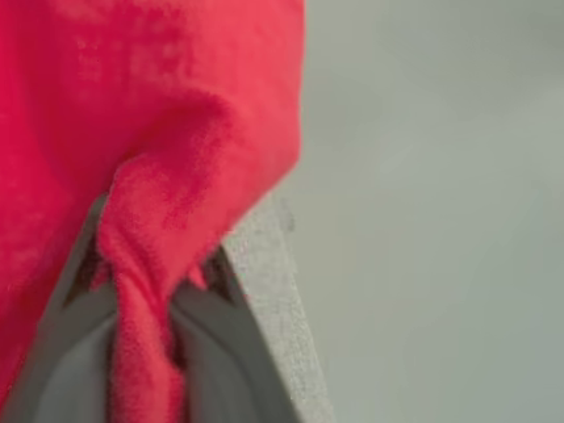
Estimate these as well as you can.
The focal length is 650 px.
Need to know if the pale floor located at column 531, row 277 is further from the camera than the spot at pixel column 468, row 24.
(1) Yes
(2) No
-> 2
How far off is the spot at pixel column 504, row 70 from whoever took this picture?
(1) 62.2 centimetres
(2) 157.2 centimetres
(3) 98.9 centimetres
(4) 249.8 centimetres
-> 2
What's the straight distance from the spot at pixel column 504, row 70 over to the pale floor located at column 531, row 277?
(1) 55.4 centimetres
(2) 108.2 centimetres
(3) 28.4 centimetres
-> 1
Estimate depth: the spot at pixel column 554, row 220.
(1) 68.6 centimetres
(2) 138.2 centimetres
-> 2
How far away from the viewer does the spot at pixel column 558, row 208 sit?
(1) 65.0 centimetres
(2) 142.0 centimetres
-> 2
